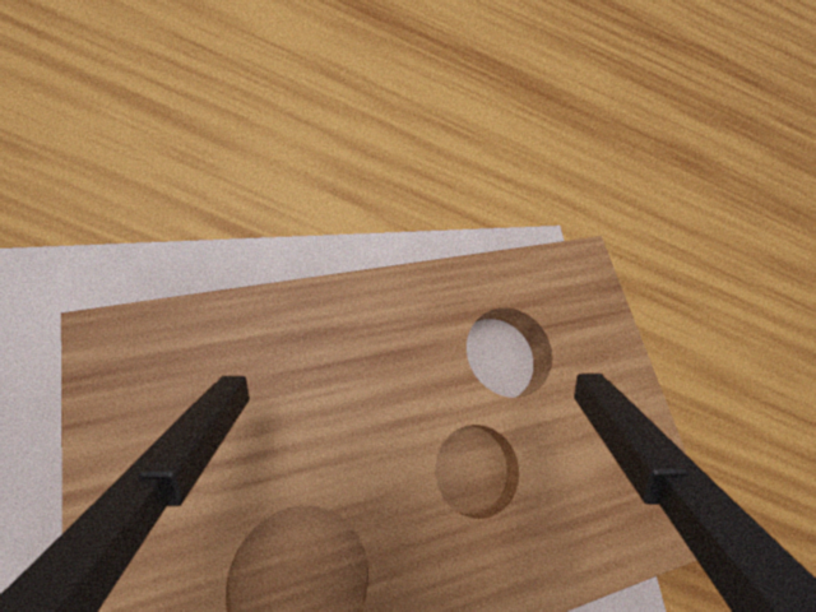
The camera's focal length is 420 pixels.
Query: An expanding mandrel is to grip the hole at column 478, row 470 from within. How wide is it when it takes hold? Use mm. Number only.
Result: 31
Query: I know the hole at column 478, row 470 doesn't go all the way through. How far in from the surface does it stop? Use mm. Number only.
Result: 11
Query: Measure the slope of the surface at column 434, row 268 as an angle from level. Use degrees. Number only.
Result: 0
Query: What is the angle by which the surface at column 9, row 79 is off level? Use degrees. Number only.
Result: 0
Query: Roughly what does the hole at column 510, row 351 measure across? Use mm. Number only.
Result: 35
